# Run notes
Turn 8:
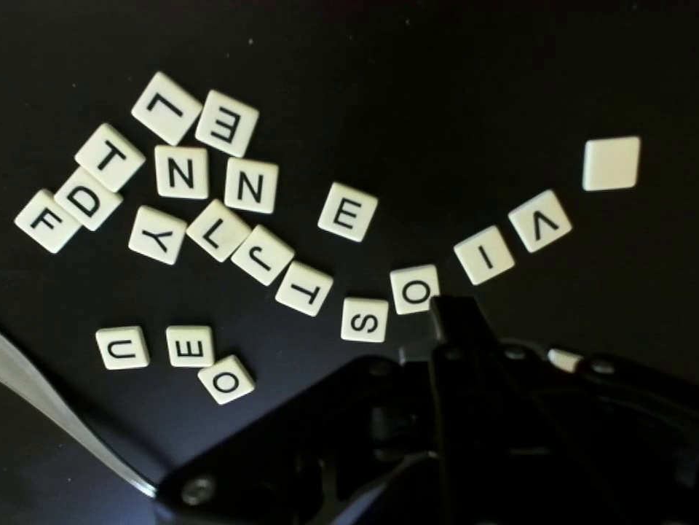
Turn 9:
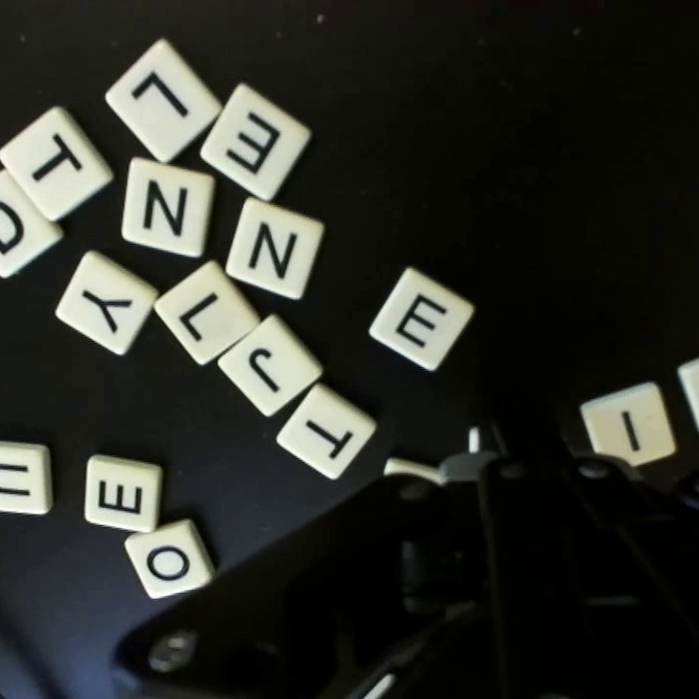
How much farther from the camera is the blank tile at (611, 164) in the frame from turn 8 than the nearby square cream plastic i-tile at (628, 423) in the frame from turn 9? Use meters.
0.027 m
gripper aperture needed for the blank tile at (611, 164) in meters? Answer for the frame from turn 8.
0.021 m
